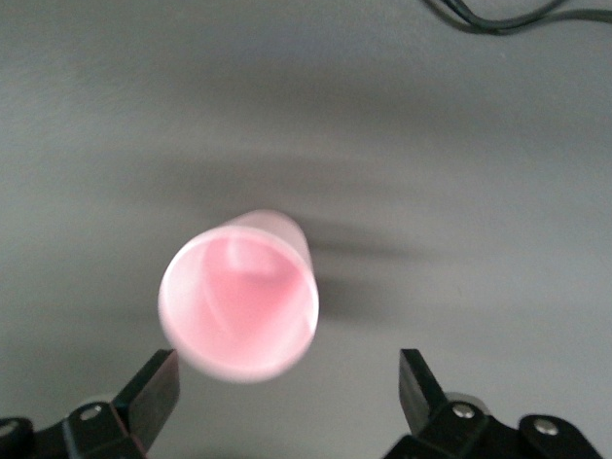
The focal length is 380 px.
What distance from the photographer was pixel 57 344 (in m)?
0.29

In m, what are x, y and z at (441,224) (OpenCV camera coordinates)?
(0.091, -0.004, 0.252)

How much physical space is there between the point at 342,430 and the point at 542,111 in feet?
0.89

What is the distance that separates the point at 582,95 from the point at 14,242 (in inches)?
15.49

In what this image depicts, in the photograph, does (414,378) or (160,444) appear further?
(160,444)

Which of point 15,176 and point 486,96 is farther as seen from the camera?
point 15,176

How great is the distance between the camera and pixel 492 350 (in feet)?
0.90

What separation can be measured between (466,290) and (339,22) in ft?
0.64

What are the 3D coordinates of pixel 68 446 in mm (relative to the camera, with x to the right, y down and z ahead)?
(-61, 55, 95)

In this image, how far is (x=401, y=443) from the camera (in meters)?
0.09

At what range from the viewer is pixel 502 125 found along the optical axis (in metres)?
0.23

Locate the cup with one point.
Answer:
(237,303)

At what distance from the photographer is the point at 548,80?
227mm

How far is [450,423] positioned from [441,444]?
1.1 centimetres

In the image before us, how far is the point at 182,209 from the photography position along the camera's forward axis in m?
0.26

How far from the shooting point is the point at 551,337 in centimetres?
26.9

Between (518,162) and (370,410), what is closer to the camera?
(518,162)

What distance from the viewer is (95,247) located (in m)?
0.27
